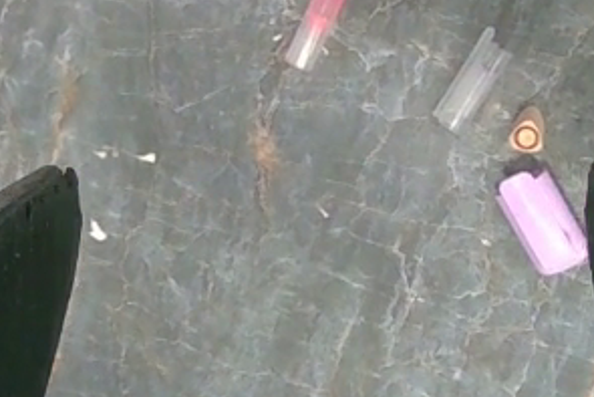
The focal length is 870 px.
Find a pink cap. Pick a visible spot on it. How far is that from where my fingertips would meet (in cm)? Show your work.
Where the fingertips would meet: at (328, 180), depth ≈ 14.9 cm
Pink cap: at (530, 198), depth ≈ 34.3 cm
Forward = object depth − fingertip depth = 34.3 − 14.9 = 19.4 cm
Right of the fingertips ≈ 7.7 cm
Down from the fingertips ≈ 3.2 cm
Straight-line distance = √(forward² + right² + down²) = √(19.4² + 7.7² + 3.2²) = 21.1 cm
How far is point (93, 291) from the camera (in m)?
0.421
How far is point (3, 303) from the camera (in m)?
0.114
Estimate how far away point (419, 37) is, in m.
0.363
